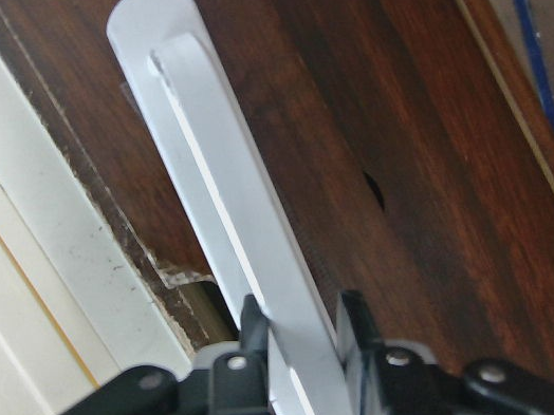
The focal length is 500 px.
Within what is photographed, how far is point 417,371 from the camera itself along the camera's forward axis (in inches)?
4.17

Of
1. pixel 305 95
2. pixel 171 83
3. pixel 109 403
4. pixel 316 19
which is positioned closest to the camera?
pixel 109 403

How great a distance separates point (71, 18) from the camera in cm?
20.0

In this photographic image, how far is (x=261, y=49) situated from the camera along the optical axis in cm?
20.4

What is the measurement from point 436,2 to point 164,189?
5.93 inches

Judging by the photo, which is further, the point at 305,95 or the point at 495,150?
the point at 495,150

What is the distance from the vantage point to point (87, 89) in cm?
20.3

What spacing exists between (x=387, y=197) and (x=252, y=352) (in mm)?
134

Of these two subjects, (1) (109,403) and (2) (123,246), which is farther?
(2) (123,246)

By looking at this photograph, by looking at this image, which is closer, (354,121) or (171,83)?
(171,83)

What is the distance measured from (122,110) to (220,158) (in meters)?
0.089

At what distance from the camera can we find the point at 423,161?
23.1cm

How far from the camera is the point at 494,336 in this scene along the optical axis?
9.56 inches

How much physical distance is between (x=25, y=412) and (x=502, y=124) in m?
0.250

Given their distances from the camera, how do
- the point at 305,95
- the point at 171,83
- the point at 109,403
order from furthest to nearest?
the point at 305,95 → the point at 171,83 → the point at 109,403

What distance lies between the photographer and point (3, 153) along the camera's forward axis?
0.204 metres

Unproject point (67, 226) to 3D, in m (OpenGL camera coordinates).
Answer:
(-0.089, -0.008, -0.210)

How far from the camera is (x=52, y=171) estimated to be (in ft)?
0.681

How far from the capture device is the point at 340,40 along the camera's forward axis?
0.724 feet

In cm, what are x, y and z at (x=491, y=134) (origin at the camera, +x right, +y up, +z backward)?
(10.2, 3.5, -23.6)

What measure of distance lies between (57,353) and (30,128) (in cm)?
9.6

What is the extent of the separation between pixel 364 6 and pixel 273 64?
56 millimetres

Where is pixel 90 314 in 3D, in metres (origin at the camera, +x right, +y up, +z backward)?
(-0.080, -0.046, -0.214)
